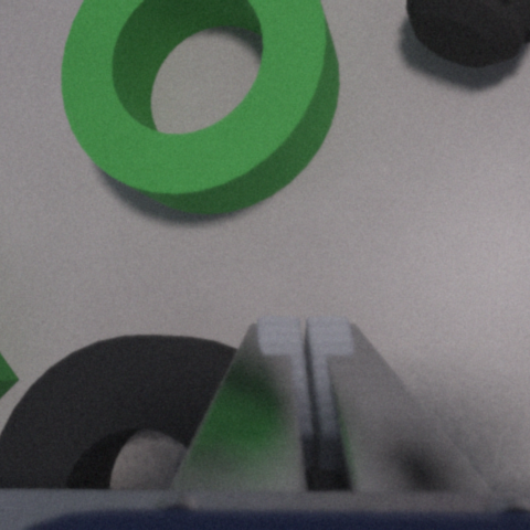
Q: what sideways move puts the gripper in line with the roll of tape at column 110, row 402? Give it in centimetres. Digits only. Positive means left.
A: +3.6
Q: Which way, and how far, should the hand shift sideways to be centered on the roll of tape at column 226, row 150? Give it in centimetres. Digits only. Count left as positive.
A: +1.4
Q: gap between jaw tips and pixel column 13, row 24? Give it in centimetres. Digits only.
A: 11.2
